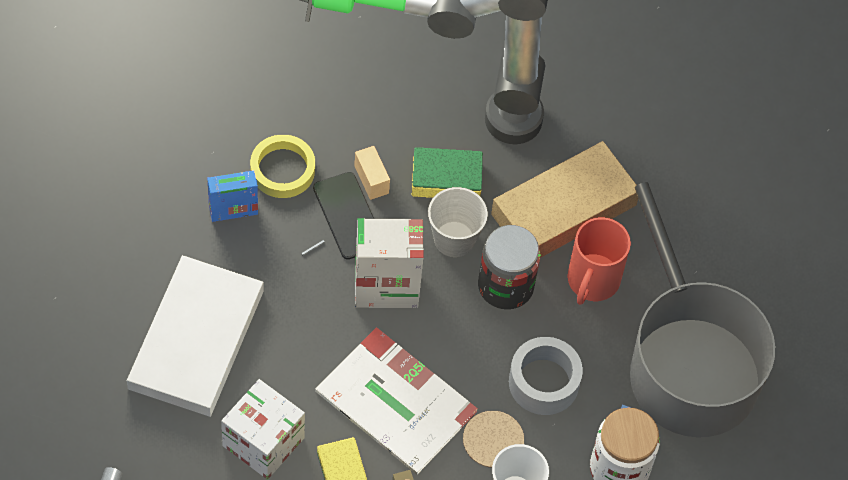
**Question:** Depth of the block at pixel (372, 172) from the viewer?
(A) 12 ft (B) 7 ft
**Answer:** (A) 12 ft

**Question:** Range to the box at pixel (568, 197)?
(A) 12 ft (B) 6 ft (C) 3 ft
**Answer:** (A) 12 ft

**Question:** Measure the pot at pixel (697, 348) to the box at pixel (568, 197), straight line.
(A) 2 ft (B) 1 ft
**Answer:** (B) 1 ft

